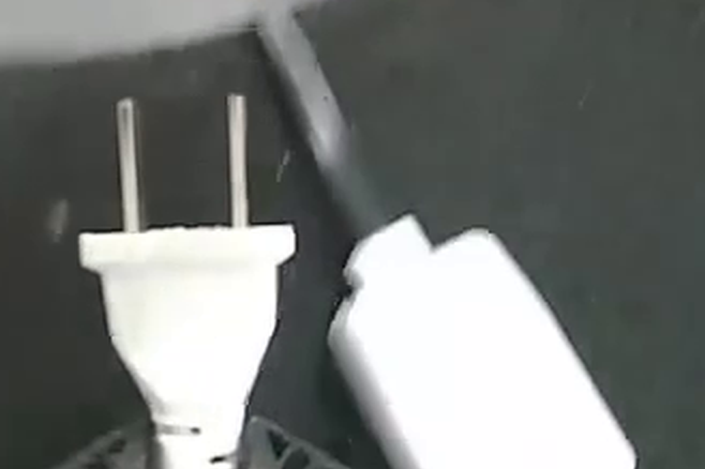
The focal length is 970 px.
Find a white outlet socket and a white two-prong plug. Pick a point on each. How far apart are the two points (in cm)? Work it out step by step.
White outlet socket: at (481, 397), depth ≈ 15.3 cm
White two-prong plug: at (181, 305), depth ≈ 11.1 cm
Gap in the image plane ≈ 4.6 cm
Depth gap = 15.3 − 11.1 = 4.2 cm
Total distance = √(gap in the image plane² + depth gap²) = √(4.6² + 4.2²) = 6.2 cm
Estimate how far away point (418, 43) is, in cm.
17.9
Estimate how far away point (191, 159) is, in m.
0.170
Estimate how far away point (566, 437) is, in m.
0.154
